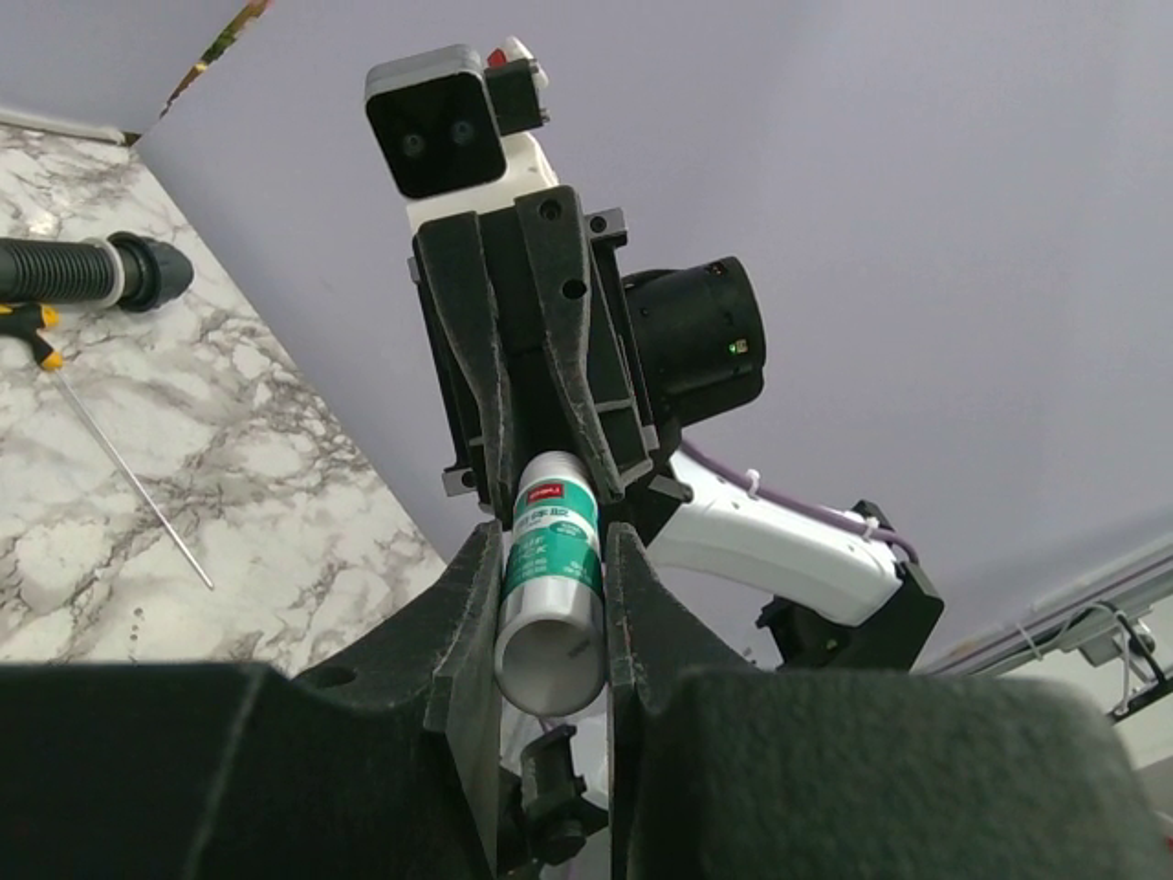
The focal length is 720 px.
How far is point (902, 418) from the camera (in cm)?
77.8
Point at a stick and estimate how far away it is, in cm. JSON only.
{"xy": [550, 578], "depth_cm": 11.2}
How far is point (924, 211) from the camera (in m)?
0.718
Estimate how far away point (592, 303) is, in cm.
24.8
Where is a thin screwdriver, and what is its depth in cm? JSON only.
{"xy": [48, 354], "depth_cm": 53.5}
